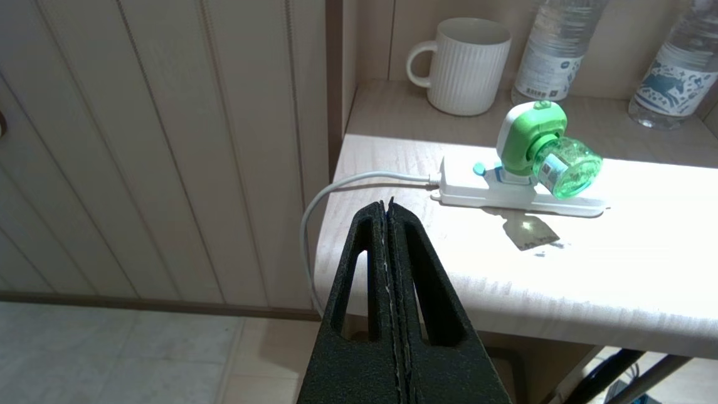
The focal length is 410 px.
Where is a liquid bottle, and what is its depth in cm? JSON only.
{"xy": [566, 19], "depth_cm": 47.3}
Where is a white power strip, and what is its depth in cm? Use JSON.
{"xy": [477, 186], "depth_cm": 41.3}
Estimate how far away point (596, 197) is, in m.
0.412
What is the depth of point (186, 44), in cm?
63.0
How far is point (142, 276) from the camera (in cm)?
112.5
